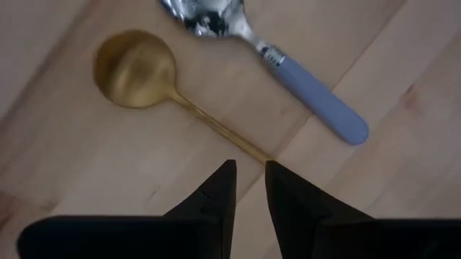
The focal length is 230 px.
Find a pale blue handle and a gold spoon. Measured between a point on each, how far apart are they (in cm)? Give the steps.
Pale blue handle: pixel (330, 108), depth: about 15.5 cm
Gold spoon: pixel (135, 67), depth: about 11.6 cm
Difference in the image plane: about 11.5 cm
Depth difference = 15.5 - 11.6 = 3.9 cm
Total distance = sqrt(difference in the image plane^2 + depth difference^2) = sqrt(11.5^2 + 3.9^2) = 12.1 cm
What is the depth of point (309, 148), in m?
0.166
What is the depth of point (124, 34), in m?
0.116
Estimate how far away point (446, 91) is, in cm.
18.1
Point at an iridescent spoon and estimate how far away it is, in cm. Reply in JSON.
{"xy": [213, 18], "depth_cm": 12.3}
